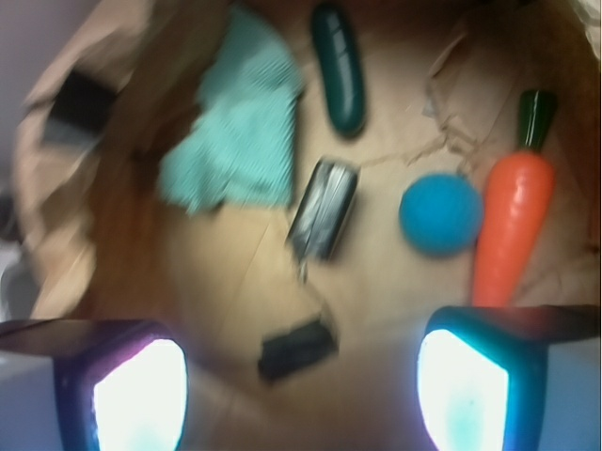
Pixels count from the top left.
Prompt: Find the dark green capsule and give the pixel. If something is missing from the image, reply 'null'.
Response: <339, 68>

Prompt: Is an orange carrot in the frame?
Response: Yes

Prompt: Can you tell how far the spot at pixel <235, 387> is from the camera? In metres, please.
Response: 0.203 m

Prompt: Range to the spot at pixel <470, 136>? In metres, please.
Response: 0.162 m

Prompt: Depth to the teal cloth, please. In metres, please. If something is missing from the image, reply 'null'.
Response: 0.170 m

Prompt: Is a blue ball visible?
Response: Yes

